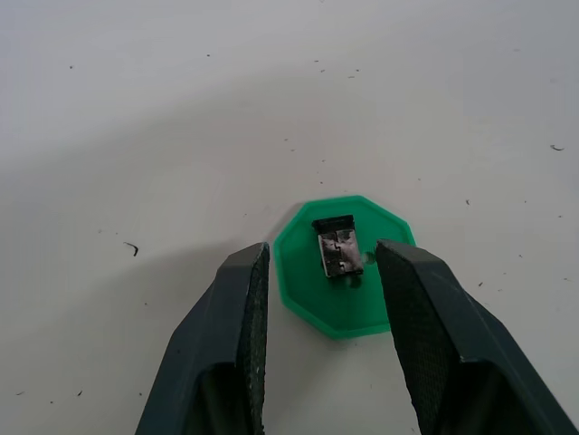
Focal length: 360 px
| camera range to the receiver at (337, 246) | 4.6 inches |
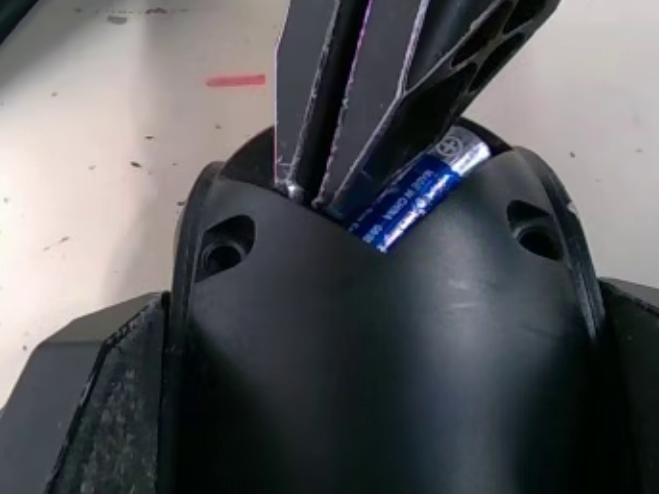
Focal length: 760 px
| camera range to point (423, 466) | 3.1 inches |
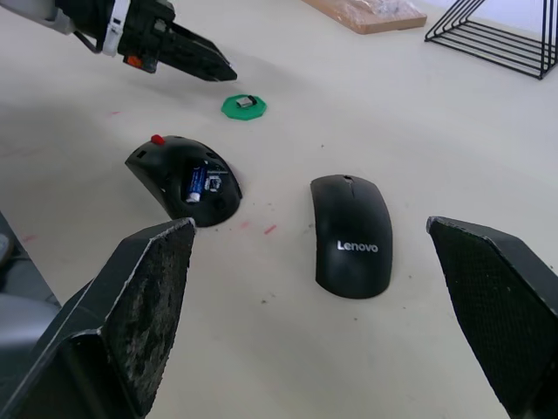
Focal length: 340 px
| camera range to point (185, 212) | 9.8 inches |
